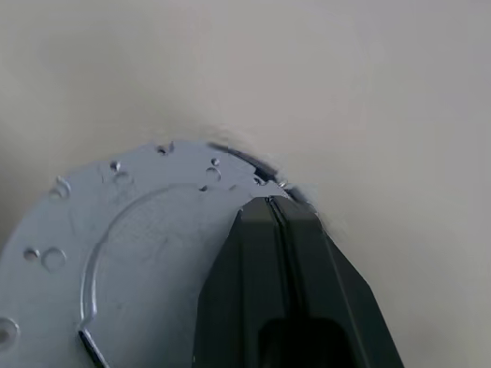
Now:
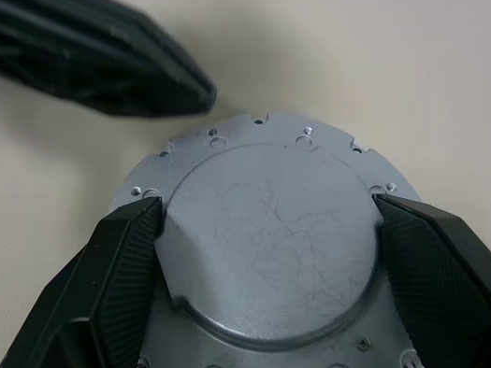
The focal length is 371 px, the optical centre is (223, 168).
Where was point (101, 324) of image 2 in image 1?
on the gripper
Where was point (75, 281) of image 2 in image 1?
on the gripper
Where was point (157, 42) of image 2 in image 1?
moved
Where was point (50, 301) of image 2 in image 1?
on the gripper
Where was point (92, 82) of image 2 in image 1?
moved
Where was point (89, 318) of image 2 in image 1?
on the gripper
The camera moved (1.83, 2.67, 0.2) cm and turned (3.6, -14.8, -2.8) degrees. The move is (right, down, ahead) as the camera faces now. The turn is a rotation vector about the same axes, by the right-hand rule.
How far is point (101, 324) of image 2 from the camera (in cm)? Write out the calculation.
Match in image 1: it moves with the camera, so can't triangulate
Depth by eye ≈ 5.8 cm
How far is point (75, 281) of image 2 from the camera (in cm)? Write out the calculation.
Match in image 1: it moves with the camera, so can't triangulate
Depth by eye ≈ 6.2 cm
